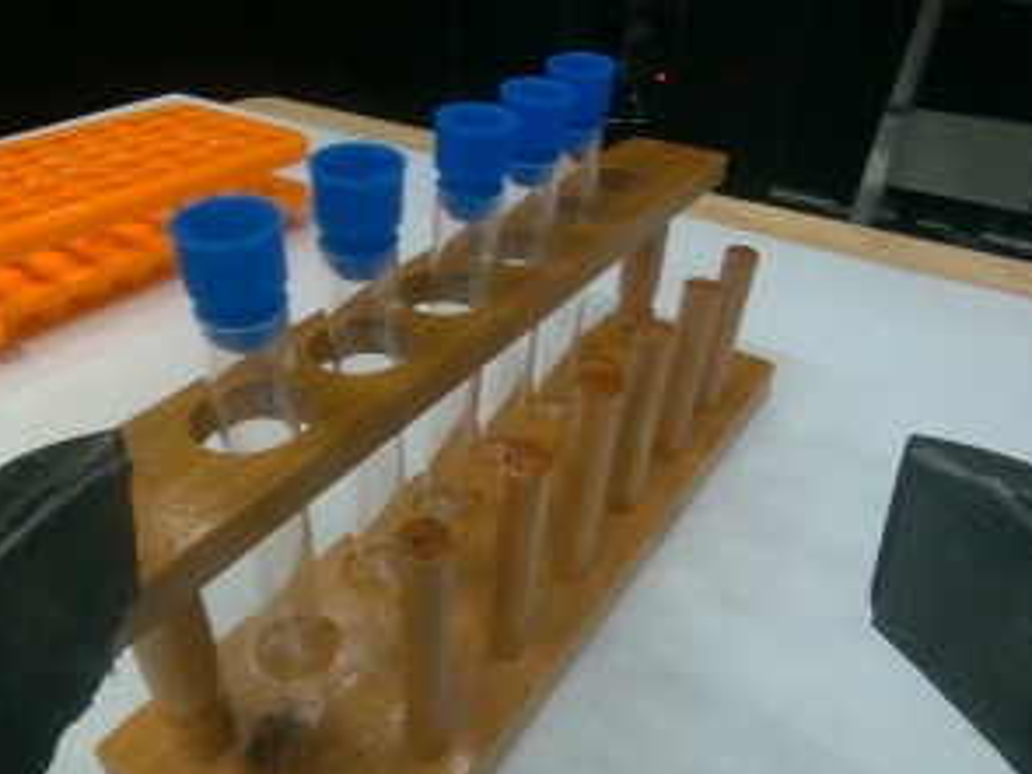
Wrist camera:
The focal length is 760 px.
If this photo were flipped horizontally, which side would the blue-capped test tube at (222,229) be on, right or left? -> right
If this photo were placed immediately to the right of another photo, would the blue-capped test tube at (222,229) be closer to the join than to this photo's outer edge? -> yes
